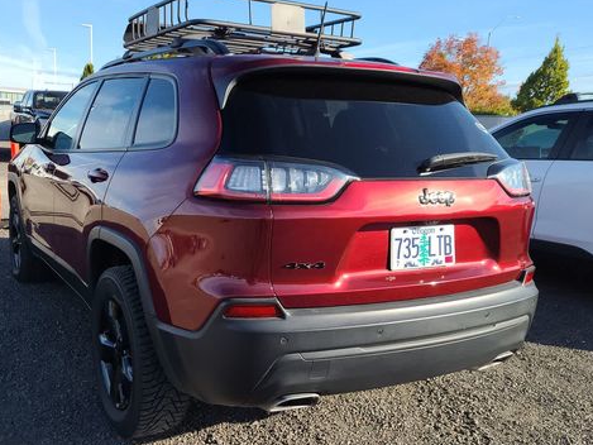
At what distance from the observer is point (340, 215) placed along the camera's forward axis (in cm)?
231

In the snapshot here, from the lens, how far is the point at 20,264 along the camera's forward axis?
515cm

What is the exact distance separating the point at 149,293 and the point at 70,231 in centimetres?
137

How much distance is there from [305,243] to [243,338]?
41 cm

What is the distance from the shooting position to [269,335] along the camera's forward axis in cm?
220

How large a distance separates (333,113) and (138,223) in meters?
0.94

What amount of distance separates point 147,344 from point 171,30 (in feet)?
6.93

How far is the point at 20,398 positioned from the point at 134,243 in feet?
4.19

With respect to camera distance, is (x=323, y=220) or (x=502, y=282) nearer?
(x=323, y=220)

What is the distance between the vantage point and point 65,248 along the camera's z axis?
381 centimetres

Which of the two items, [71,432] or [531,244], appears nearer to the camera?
[71,432]

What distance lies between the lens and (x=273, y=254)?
223 cm

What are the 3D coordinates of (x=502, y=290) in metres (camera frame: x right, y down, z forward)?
(0.91, 0.30, 2.82)

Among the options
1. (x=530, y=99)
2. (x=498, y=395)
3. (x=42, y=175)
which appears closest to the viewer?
(x=498, y=395)

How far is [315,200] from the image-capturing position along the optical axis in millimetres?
2273

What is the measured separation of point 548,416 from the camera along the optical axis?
3.34m

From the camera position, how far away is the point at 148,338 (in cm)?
260

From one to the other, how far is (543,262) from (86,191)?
4871 millimetres

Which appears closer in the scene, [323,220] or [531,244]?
[323,220]

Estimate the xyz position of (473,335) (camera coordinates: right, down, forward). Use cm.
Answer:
(75, 48, 266)

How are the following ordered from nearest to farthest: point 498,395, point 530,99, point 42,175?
1. point 498,395
2. point 42,175
3. point 530,99

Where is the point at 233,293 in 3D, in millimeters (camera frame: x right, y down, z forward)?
(-228, 257, 2211)

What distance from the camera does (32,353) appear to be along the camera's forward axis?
150 inches
